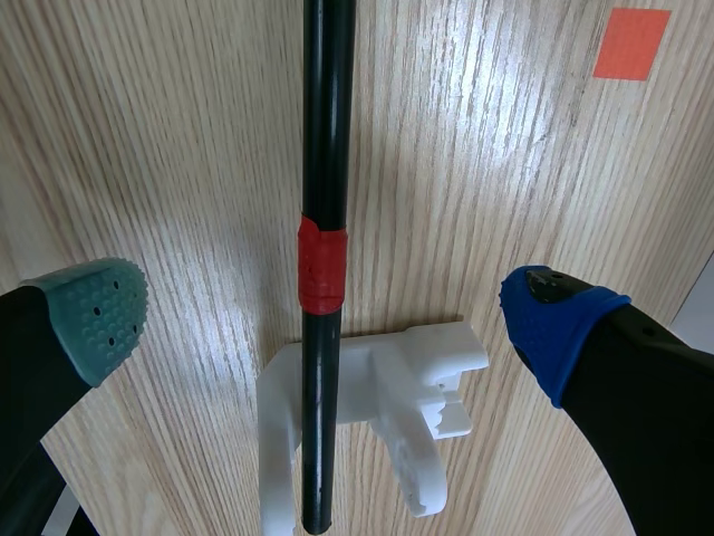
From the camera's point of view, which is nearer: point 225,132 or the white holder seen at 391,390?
Point 225,132
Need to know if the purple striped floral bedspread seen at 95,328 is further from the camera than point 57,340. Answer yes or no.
I can't answer that: there isn't a purple striped floral bedspread in the photo.
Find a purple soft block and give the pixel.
I can't see the purple soft block here.
